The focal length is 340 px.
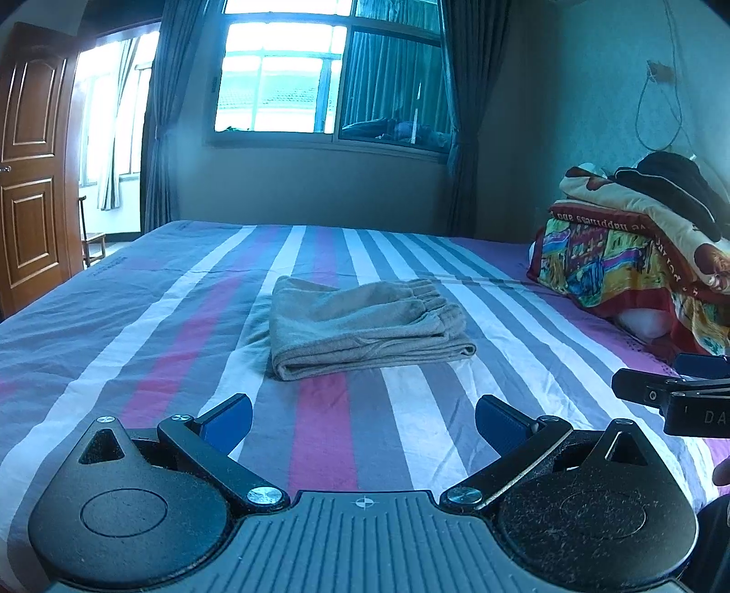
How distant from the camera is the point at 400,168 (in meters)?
1.891

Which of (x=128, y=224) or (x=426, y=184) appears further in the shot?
(x=128, y=224)

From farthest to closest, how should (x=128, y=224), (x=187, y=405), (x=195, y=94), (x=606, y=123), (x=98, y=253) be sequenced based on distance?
(x=128, y=224) > (x=98, y=253) > (x=195, y=94) > (x=606, y=123) > (x=187, y=405)

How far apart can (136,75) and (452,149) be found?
3357mm

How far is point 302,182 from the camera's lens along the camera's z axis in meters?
1.815

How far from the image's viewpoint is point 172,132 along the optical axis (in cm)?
148.6

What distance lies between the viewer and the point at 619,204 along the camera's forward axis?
65.5 centimetres

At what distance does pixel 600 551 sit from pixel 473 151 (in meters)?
2.150

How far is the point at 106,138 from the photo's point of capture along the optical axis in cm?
242.6

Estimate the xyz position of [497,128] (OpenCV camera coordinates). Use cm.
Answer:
(81.6, -119.6, 178.6)

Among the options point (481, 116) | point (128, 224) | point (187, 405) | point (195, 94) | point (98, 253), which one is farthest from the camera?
point (128, 224)

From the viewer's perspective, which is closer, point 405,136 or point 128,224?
point 405,136

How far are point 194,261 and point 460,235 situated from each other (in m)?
1.634

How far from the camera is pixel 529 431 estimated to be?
9.5cm

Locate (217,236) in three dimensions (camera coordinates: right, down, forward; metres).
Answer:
(-0.498, -0.275, 1.025)

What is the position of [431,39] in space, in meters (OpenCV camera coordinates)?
(0.404, -1.781, 1.590)

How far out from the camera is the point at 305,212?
1866mm

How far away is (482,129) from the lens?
5.824 ft

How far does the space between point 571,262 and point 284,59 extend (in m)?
2.070

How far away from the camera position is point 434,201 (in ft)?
6.496

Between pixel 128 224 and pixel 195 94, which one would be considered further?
pixel 128 224

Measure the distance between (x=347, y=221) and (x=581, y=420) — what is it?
1771 mm

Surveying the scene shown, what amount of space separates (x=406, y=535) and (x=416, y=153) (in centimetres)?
212.1
